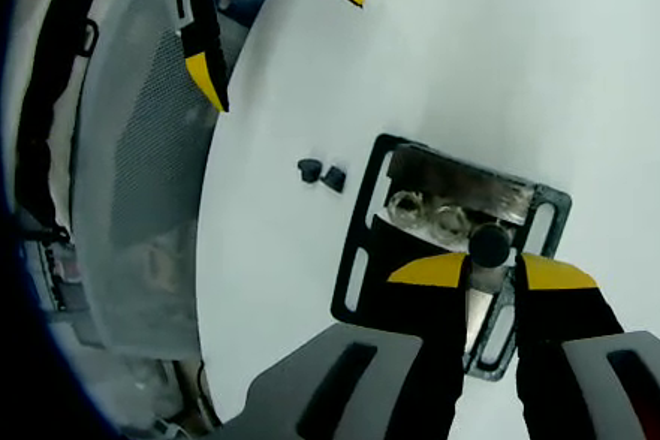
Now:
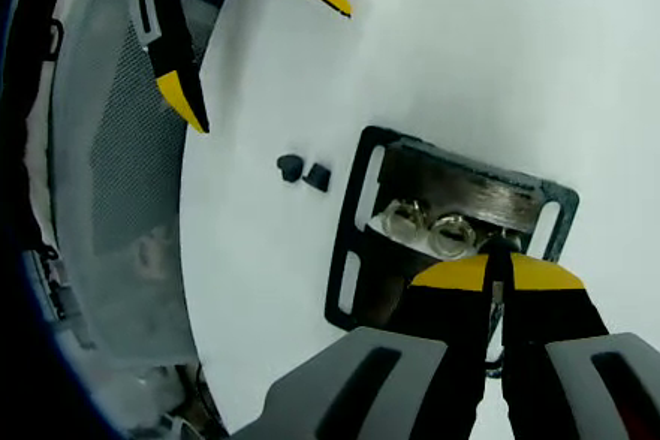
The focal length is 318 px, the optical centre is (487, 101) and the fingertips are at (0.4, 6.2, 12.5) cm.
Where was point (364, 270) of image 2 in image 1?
[371, 266]
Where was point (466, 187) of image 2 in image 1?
[465, 182]
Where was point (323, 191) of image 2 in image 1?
[338, 192]
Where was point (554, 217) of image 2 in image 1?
[549, 218]
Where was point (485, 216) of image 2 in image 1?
[482, 207]
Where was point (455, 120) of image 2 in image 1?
[459, 128]
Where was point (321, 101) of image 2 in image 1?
[339, 109]
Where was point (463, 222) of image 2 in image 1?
[461, 212]
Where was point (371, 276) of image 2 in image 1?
[377, 271]
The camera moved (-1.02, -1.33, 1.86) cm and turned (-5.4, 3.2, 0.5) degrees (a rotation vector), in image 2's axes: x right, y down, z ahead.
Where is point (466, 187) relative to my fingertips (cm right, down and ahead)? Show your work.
Match in image 1: (465, 182)
Lens distortion: small
Corrected for the turn = (465, 182) rotated by (5.4, -3.2, -0.5) degrees = (448, 151)
Disparity in y = 151 − 187 = -36 px
Pixels from centre = 151 − 101 = 50 px
Depth = (focal length × move down − pixels from centre × move ahead) / disparity = (318 × (-1.33) − 50 × 1.86) / (-36) = (-422.94 − 93) / (-36) = -515.94 / (-36) = 14.3 cm
Right of the camera = (x − centre x) × depth / focal length = (466 − 487) × 14.3 / 318 = -0.9 cm
Down from the camera = (y − centre y) × depth / focal length = (187 − 101) × 14.3 / 318 = 3.9 cm
From the fingertips = (right, down, depth) − fingertips = (-0.9, 3.9, 14.3) − (0.4, 6.2, 12.5) = (-1.3, -2.3, 1.8) cm
Between the fingers? no
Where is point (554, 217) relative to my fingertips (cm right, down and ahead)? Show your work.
Match in image 1: (549, 218)
Lens distortion: small
Corrected for the turn = (549, 218) rotated by (5.4, -3.2, -0.5) degrees = (530, 184)
Disparity in y = 184 − 217 = -33 px
Pixels from centre = 184 − 101 = 83 px
Depth = (focal length × move down − pixels from centre × move ahead) / disparity = (318 × (-1.33) − 83 × 1.86) / (-33) = (-422.94 − 154.38) / (-33) = -577.32 / (-33) = 17.5 cm
Right of the camera ≈ 3.9 cm
Down from the camera ≈ 6.8 cm
From the fingertips = (right, down, depth) − fingertips = (3.9, 6.8, 17.5) − (0.4, 6.2, 12.5) = (3.5, 0.6, 5.0) cm
Between the fingers? no
